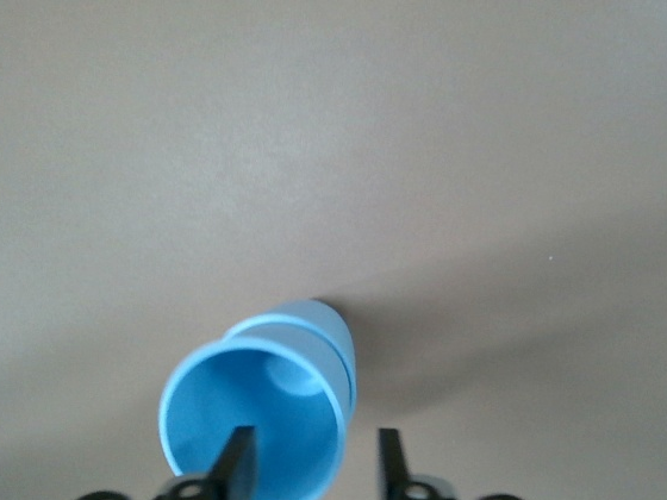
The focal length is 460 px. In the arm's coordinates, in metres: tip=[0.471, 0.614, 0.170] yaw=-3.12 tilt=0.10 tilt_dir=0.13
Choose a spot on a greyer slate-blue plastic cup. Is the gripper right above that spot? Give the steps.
Greyer slate-blue plastic cup: at (324, 327)
Spot straight below the gripper: (339, 389)
Gap right in the image ≈ -0.011 m
Gap up in the image ≈ 0.025 m
Image right, in the arm's axes = (cos(yaw), sin(yaw)) = (cos(-3.12), sin(-3.12)) = (-1.000, -0.022)
Image up, in the arm's axes = (-sin(yaw), cos(yaw)) = (0.022, -1.000)
Move = gap right × image right + gap up × image up = -0.011 × (-1.000, -0.022) + 0.025 × (0.022, -1.000) = (0.012, -0.025) m
Target = tip + move = (0.471, 0.614) + (0.012, -0.025) = (0.483, 0.589) m
Distance to move = √(0.012² + (-0.025)²) = 0.028 m
Lined up (within 0.02 m)? 0.028 ≥ 0.02, so no
